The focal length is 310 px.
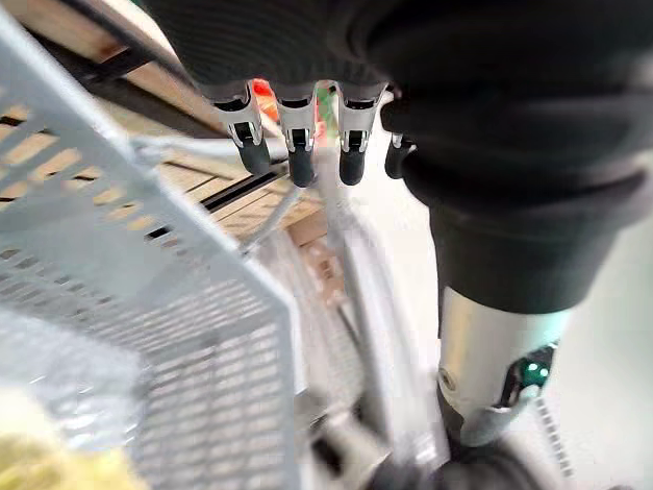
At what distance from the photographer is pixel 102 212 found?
0.235 meters

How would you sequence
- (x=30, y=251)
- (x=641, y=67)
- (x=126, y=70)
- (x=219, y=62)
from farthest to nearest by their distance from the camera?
(x=126, y=70) → (x=30, y=251) → (x=219, y=62) → (x=641, y=67)

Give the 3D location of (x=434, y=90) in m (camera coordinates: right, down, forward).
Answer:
(0.019, -0.028, 0.057)

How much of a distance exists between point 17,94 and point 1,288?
0.573ft

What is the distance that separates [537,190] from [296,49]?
61 millimetres

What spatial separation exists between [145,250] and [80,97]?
126 millimetres

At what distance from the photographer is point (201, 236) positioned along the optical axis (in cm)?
26.7

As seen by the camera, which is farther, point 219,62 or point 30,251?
point 30,251

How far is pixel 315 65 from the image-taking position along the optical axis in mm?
81

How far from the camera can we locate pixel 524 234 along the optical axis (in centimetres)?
6.2

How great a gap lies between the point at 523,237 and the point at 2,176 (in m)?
0.285

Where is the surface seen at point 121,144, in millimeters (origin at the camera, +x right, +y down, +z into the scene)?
(-130, -63, 204)

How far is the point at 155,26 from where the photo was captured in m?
0.312

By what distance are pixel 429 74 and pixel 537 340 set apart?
70 mm

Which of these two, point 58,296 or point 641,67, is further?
point 58,296

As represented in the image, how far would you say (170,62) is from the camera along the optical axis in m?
0.348

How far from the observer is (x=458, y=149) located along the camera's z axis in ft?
0.200

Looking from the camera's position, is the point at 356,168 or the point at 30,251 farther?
the point at 30,251

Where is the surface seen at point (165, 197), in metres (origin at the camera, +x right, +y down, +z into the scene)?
(-0.119, -0.035, 0.237)

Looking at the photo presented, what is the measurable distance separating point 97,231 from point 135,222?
2.9 centimetres

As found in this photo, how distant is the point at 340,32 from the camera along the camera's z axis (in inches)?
2.58

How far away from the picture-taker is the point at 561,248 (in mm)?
63

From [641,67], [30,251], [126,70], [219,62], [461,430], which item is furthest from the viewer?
[126,70]
